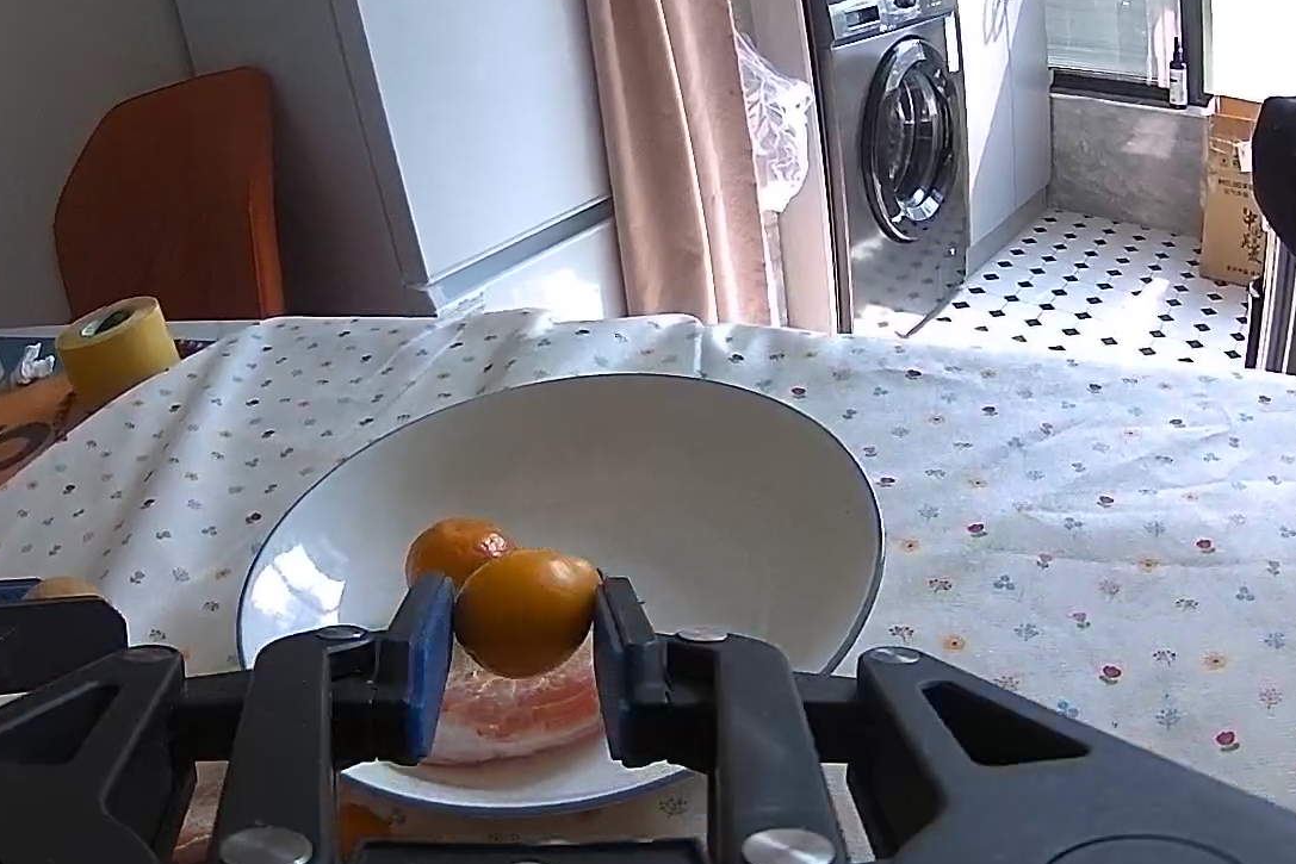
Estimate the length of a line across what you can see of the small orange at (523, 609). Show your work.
Actual size ≈ 2.0 cm
Edge pixels: (512, 677), (534, 548)
Size in pixels = sqrt((534 - 512)^2 + (677 - 548)^2) = 131 px
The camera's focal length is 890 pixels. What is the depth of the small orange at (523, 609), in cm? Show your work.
Depth = focal length * actual size / size in pixels = 890 * 2.0 / 131 = 13.6 cm
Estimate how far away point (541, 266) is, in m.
1.17
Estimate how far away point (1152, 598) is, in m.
0.23
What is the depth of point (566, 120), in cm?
116.0
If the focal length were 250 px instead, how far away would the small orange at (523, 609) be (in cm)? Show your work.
Depth = focal length * actual size / size in pixels = 250 * 2.0 / 131 = 3.8 cm
